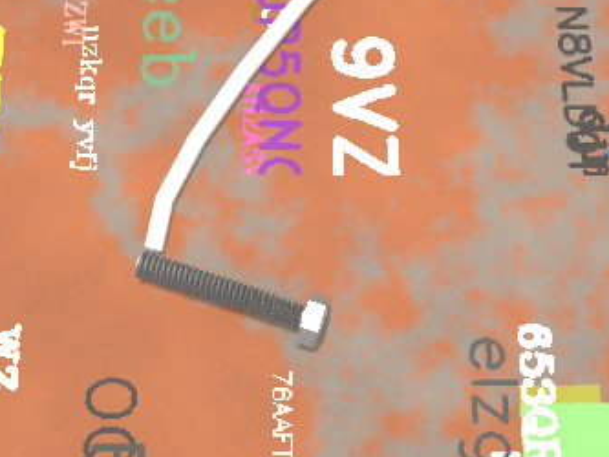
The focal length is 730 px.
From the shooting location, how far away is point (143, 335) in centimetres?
19.7

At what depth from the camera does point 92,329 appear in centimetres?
19.7

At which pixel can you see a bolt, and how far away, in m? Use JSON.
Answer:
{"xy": [235, 295], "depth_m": 0.192}

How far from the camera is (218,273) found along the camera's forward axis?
0.20 m

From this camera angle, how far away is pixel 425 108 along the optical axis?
0.22m
